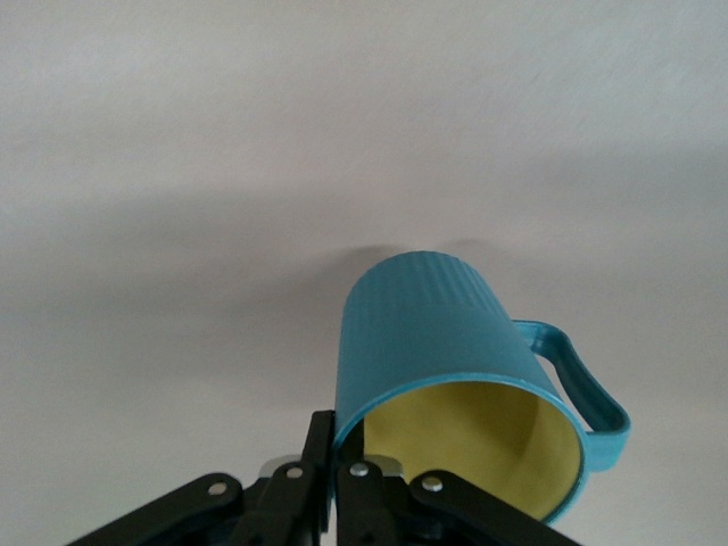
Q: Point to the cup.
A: x=455, y=377
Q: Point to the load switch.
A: I don't see the load switch anywhere in the frame.
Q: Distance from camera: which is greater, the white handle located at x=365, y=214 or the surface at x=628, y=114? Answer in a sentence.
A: I don't see any white handle in this image.
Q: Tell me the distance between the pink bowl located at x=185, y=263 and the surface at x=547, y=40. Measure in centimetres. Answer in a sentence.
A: I don't see any pink bowl in this image.
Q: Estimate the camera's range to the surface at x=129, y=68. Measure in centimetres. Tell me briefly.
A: About 24.1 centimetres from the camera.
